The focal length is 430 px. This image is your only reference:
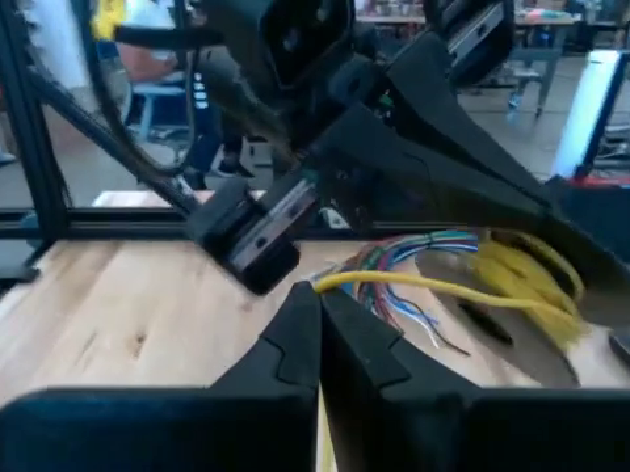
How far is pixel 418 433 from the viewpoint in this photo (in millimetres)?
49

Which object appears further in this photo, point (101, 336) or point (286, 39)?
point (101, 336)

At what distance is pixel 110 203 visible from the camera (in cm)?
65.4

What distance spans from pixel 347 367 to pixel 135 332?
39.0 cm

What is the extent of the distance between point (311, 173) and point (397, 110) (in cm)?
4.3

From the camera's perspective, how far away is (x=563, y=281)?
162mm

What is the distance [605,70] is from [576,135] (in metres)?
0.288

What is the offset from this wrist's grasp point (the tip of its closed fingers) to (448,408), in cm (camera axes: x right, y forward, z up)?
(1.2, -6.7, 0.1)

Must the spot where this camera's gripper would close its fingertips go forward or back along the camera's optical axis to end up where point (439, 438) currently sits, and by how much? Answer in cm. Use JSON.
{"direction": "back", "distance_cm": 6.5}

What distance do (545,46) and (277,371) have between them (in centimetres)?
445.4

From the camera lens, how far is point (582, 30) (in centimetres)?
367.8

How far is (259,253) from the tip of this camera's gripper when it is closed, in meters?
0.081

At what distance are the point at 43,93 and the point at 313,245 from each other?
38.4 centimetres

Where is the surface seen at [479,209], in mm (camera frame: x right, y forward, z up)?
(60, 162, 10)

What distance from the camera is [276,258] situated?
0.634 ft

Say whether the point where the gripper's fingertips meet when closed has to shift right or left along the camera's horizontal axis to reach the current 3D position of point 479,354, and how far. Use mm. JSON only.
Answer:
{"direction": "right", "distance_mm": 151}

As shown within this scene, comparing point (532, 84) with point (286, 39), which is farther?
point (532, 84)

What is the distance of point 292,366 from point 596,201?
2110mm

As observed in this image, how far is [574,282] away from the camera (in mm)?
161

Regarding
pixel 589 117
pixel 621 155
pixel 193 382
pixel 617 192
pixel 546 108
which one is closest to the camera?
pixel 193 382

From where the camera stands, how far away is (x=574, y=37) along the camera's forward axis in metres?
3.707

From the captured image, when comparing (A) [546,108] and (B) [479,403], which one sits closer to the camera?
(B) [479,403]

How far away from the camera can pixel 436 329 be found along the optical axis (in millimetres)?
438

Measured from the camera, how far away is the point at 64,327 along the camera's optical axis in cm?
41.3

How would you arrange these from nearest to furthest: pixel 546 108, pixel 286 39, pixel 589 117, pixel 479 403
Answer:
pixel 479 403 → pixel 286 39 → pixel 589 117 → pixel 546 108

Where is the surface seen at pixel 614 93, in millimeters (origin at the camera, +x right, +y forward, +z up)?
(1275, 1925, 609)

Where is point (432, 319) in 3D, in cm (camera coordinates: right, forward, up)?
(11.7, 44.4, -8.4)
